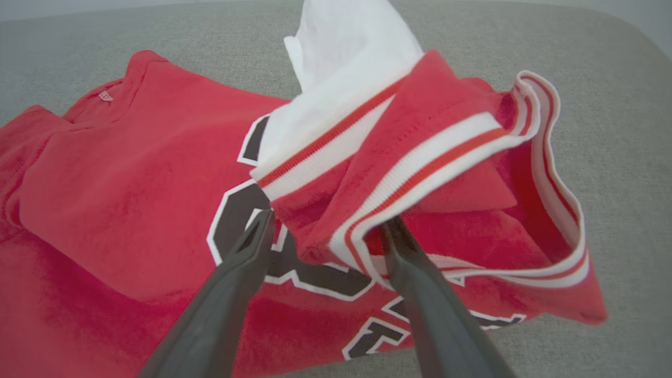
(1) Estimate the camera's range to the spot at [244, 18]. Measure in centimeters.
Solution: 27.5 centimeters
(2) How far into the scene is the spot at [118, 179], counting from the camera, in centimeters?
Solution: 13.6 centimeters
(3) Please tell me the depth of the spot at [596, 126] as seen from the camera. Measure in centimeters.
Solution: 19.2 centimeters
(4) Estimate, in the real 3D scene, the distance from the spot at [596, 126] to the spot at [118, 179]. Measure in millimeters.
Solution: 326 millimeters
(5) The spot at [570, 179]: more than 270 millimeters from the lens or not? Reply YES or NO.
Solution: NO
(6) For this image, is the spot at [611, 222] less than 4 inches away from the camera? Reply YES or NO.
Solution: NO
